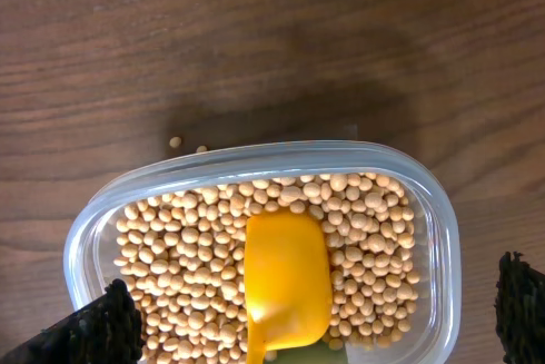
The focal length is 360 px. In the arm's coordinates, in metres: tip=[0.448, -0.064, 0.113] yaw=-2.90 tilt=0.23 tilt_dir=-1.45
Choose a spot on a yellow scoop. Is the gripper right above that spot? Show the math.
Yellow scoop: pixel (288, 284)
Going straight down, the gripper lands at: (299, 227)
Error right in the picture: about -0.005 m
Error up in the picture: about -0.023 m
Picture right, in the arm's axes = (cos(yaw), sin(yaw)) = (cos(-2.90), sin(-2.90)) = (-0.971, -0.239)
Picture up, in the arm's axes = (-sin(yaw), cos(yaw)) = (0.239, -0.971)
Move = error right * picture right + error up * picture up = -0.005 * (-0.971, -0.239) + (-0.023) * (0.239, -0.971) = (-0.001, 0.024) m
Goal = tip + move = (0.448, -0.064) + (-0.001, 0.024) = (0.447, -0.040) m
Length of the move = sqrt((-0.001)^2 + 0.024^2) = 0.024 m
Lined up (within 0.02 m)? 0.024 >= 0.02, so no
